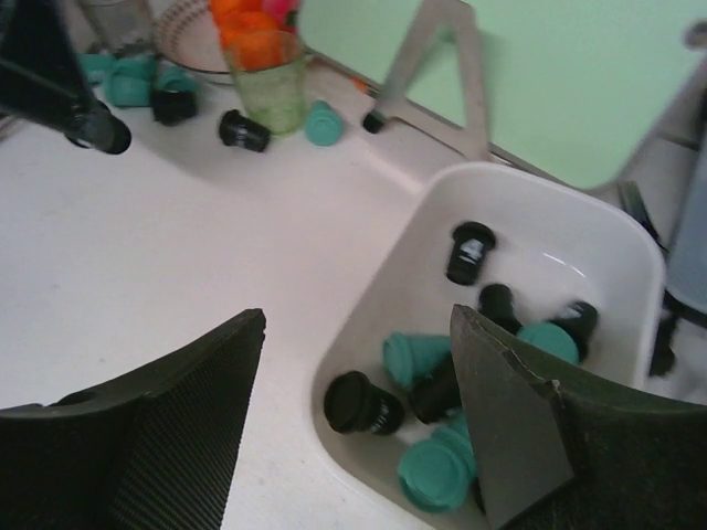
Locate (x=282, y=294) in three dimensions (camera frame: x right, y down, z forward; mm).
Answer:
(-58, 21, 336)

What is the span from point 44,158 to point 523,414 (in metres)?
0.500

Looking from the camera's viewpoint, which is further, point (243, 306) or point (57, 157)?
point (57, 157)

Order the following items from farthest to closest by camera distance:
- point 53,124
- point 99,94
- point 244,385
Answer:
point 99,94, point 53,124, point 244,385

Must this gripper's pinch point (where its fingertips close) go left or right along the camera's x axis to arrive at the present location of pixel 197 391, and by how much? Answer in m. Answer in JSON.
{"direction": "left", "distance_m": 0.029}

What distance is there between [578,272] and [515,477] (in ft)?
0.927

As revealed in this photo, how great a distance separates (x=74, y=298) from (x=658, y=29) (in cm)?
45.3

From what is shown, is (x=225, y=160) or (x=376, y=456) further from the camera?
(x=225, y=160)

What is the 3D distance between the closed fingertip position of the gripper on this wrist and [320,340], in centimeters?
17.0

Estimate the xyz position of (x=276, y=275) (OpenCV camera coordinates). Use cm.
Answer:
(-6.3, 0.6, 34.5)

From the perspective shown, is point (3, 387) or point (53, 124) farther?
point (3, 387)

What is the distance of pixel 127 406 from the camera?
0.069 meters

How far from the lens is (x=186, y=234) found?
369 mm

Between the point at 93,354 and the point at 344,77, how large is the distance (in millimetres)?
377

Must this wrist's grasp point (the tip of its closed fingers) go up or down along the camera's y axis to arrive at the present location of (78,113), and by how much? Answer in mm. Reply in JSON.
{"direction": "up", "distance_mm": 111}

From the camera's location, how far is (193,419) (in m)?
0.093

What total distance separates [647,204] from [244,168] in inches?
14.52

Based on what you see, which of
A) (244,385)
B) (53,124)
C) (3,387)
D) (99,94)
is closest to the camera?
(244,385)

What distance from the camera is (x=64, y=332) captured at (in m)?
0.318

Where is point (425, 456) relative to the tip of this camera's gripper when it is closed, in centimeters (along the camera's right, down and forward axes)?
(4.2, 8.2, 8.0)

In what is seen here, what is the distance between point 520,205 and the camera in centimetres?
32.9

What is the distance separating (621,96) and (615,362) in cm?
17.9

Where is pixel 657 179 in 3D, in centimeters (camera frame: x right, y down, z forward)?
(28.1, -8.2, 40.0)

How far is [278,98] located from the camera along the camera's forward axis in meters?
0.409

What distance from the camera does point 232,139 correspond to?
413mm

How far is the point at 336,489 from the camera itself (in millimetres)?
259

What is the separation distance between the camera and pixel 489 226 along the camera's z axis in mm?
352
